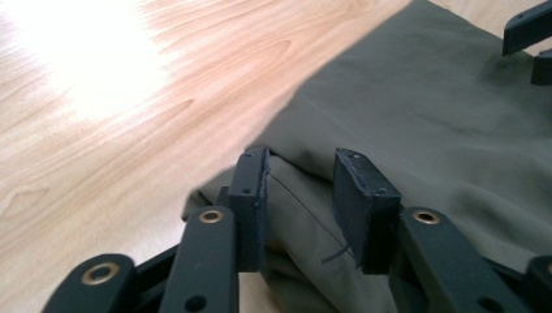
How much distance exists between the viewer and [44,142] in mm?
156

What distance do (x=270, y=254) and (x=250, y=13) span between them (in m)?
0.209

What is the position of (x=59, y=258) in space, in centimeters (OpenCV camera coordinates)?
(-9.9, 4.6, 12.8)

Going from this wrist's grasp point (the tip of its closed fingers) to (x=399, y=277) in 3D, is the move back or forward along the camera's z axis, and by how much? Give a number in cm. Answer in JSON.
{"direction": "back", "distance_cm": 4.5}

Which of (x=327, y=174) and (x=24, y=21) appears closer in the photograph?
(x=327, y=174)

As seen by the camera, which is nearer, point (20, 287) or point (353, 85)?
point (20, 287)

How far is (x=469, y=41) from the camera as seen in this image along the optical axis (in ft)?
0.759

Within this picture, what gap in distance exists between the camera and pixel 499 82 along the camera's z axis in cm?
21.5

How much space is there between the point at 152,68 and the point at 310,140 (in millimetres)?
123

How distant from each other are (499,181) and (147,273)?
18.5cm

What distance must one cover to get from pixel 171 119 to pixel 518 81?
0.258 meters

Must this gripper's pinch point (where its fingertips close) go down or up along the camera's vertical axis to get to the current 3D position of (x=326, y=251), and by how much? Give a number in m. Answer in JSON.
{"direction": "down", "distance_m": 0.030}

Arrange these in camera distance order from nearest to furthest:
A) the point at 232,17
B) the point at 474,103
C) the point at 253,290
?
the point at 253,290, the point at 474,103, the point at 232,17

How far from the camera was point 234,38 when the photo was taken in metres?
0.224

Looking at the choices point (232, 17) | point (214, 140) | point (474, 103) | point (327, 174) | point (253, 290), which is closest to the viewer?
point (253, 290)

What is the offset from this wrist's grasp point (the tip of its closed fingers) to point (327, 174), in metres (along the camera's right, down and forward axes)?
(0.016, 0.001, 0.031)

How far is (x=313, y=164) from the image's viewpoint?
14.9 cm

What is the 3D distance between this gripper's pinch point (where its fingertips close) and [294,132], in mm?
55

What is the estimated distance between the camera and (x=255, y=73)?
206 mm

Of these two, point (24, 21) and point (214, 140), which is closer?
point (214, 140)

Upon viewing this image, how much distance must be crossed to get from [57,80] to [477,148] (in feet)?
0.886

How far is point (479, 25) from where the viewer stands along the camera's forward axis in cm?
28.5

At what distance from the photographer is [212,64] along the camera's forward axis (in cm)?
20.6

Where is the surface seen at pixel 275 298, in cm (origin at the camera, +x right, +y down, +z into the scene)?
(0.0, 5.6, 11.1)

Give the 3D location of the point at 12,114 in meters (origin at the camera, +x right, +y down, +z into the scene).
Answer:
(-0.153, -0.025, 0.163)

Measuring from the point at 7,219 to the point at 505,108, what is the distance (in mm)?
307

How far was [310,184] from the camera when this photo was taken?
0.471 feet
